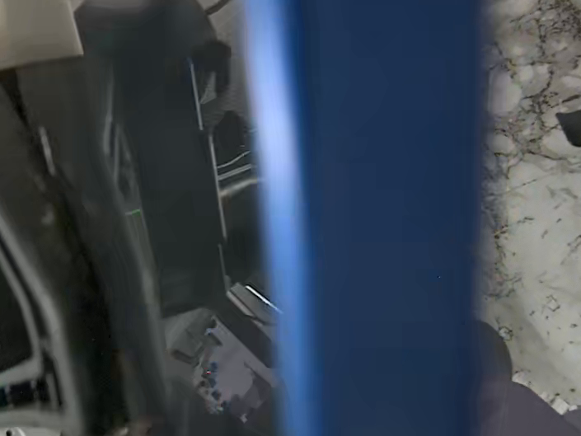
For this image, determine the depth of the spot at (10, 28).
10.7 centimetres
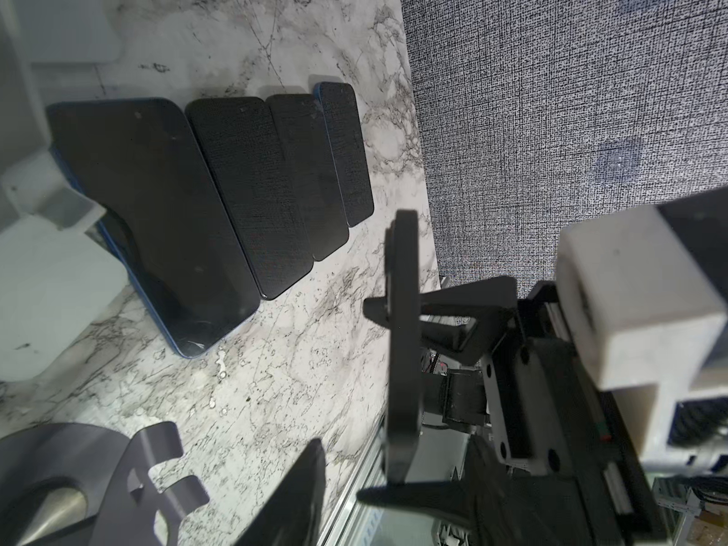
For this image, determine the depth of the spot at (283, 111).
28.3 centimetres
